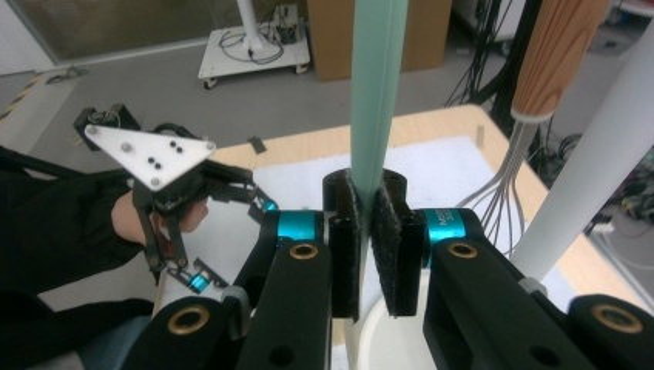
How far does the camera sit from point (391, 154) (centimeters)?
57.4 centimeters

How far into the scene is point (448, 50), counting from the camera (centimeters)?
201.8 centimeters

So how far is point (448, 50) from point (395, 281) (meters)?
2.225 meters

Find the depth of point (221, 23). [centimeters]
241.3 centimeters

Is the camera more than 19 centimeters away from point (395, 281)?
No

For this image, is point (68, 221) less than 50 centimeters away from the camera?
Yes

